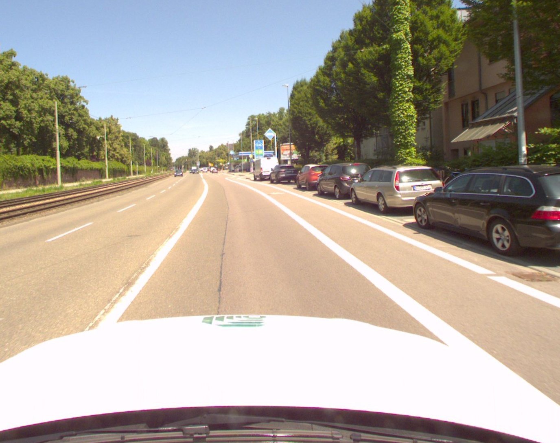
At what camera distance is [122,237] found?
864 centimetres

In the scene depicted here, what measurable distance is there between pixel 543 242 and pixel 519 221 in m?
0.41

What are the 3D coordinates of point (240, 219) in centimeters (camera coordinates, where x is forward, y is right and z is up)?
(1149, -121, 9)

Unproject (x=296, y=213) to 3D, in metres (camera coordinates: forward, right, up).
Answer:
(13.40, 0.45, 0.31)

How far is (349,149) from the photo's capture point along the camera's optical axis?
2703 inches

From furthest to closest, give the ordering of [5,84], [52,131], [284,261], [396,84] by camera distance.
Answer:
[52,131] → [5,84] → [396,84] → [284,261]

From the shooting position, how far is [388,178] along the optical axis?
12.9 m

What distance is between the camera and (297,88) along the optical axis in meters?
42.0

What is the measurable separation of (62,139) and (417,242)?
5197cm

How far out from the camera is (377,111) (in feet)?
70.0

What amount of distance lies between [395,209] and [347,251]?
17.3ft

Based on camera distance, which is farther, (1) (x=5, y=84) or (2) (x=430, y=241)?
(1) (x=5, y=84)

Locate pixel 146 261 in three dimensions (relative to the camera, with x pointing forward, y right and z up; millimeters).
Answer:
(6340, -2205, -631)

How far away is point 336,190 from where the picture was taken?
1841cm

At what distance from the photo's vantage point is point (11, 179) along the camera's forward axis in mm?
34502

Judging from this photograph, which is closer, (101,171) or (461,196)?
(461,196)

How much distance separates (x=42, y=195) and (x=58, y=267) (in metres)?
26.1

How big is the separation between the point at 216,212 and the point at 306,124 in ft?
83.3

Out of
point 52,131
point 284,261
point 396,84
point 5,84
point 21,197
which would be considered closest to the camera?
point 284,261

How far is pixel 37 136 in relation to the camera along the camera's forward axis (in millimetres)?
47304

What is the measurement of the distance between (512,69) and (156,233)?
429 inches

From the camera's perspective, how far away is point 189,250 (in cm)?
725

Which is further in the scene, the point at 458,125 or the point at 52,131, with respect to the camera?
the point at 52,131
